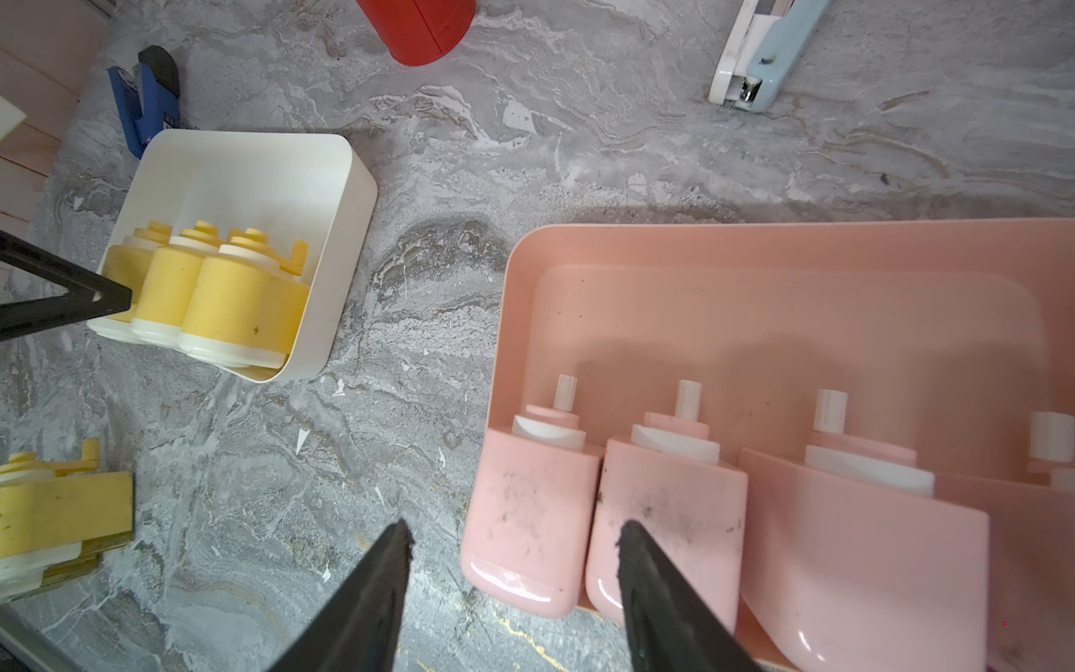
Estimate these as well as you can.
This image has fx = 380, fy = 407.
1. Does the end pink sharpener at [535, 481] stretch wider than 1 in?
yep
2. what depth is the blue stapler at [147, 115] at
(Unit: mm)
around 415 mm
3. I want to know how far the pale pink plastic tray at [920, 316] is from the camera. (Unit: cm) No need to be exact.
around 19 cm
